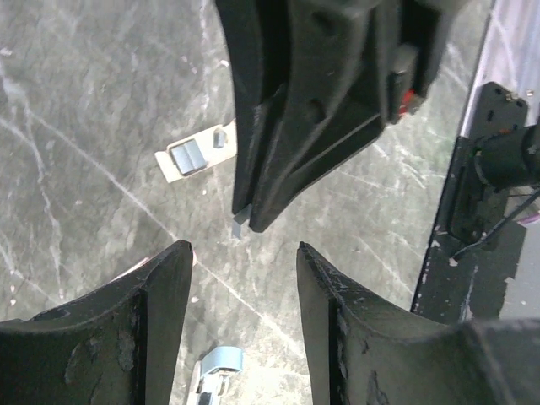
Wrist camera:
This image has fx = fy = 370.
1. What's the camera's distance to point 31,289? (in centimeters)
28.8 cm
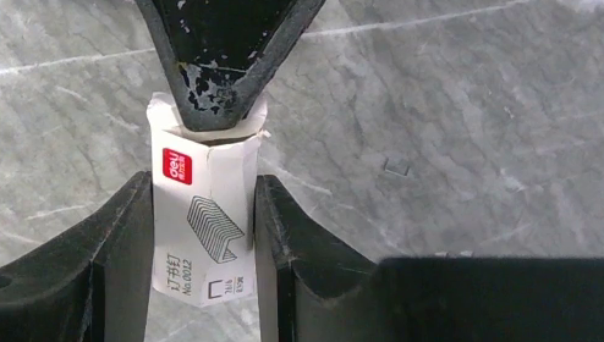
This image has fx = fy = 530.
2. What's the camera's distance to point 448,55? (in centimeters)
28.4 cm
